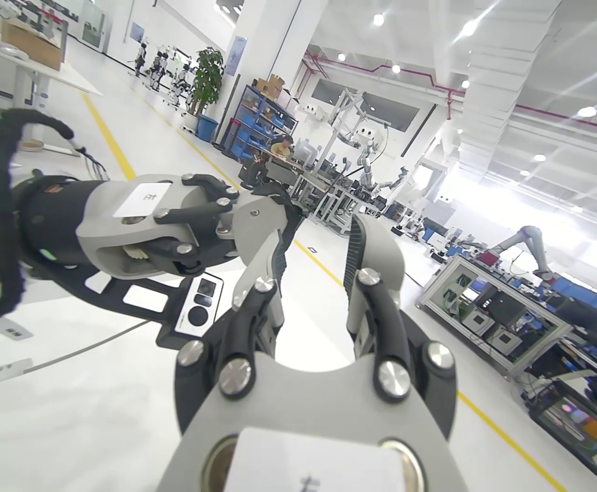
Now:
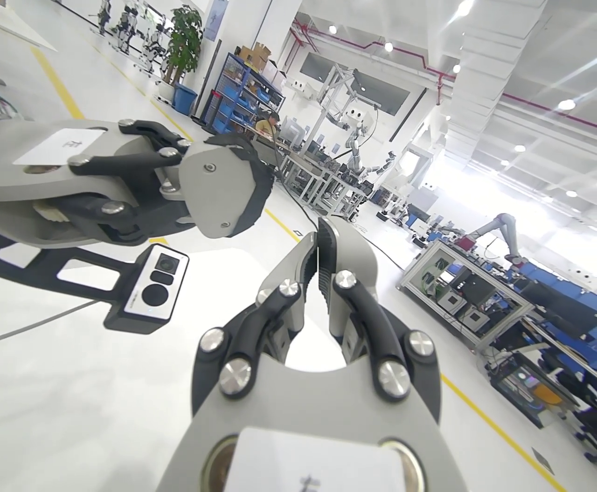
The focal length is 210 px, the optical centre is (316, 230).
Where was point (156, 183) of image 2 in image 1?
[214, 227]
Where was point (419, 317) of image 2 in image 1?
[443, 336]
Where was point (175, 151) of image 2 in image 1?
[228, 200]
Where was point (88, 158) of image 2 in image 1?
[167, 211]
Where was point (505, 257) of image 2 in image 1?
[534, 272]
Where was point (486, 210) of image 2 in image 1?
[509, 222]
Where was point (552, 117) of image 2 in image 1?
[572, 125]
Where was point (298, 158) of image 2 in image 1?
[311, 176]
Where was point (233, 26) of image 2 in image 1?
[251, 61]
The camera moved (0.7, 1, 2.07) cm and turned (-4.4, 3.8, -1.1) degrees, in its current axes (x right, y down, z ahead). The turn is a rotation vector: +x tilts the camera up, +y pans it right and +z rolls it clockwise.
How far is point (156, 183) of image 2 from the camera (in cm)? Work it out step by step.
Same point in image 1: (214, 227)
Lens distortion: small
Without the rotation = (214, 227) rotated by (4.4, -3.8, 1.1) degrees = (196, 208)
Parallax in x = 196 - 156 = 40 px
Pixels from centre = 196 - 316 = -120 px
Depth = (focal length * move right - pixels from centre * move ahead) / parallax = (210 * 0.7 - (-120) * 2.07) / 40 = (147 - (-248.4)) / 40 = 395.4 / 40 = 9.9 cm
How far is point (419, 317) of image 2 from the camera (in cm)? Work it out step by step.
Same point in image 1: (443, 336)
Lens distortion: small
Without the rotation = (443, 336) rotated by (4.4, -3.8, 1.1) degrees = (419, 315)
Parallax in y = 315 - 317 = -2 px, too small to triangulate
Estimated depth: about 272.2 cm
